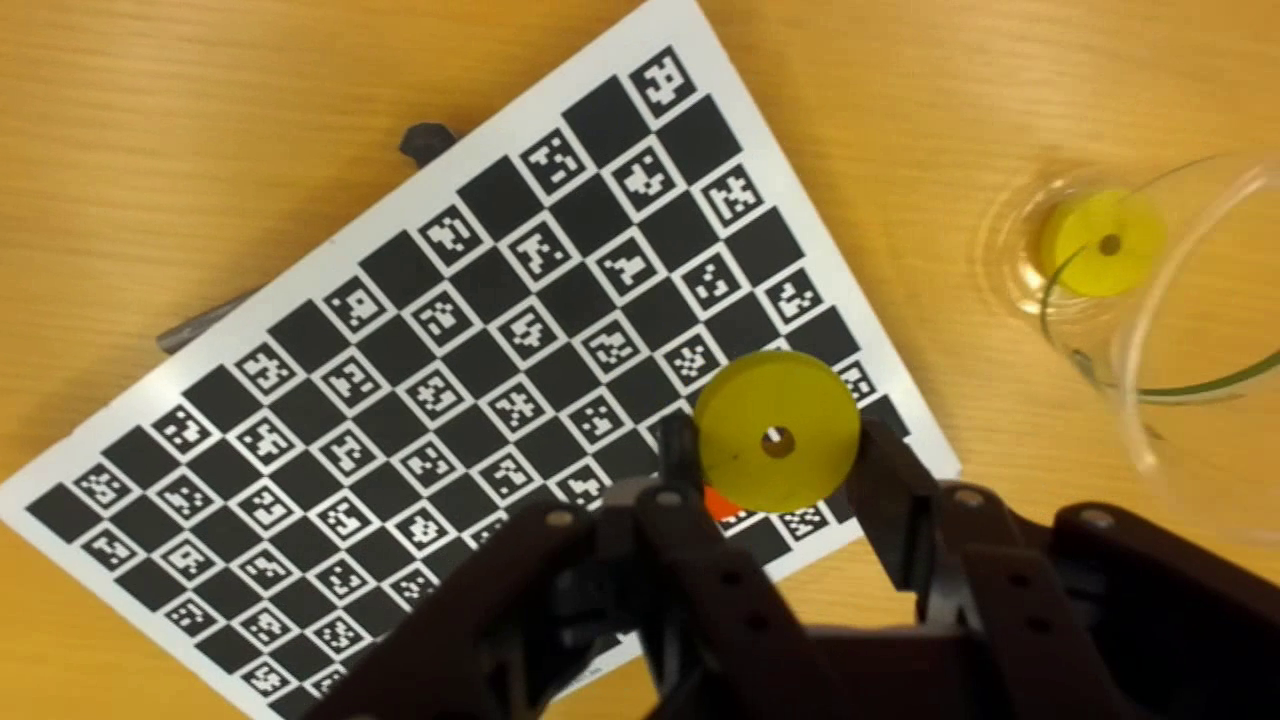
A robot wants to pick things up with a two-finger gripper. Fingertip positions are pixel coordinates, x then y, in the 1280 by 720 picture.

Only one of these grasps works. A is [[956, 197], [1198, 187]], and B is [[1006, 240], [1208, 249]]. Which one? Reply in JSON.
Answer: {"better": "B", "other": "slips"}

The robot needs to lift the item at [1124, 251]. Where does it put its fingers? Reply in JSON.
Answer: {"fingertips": [[976, 255], [1223, 291]]}

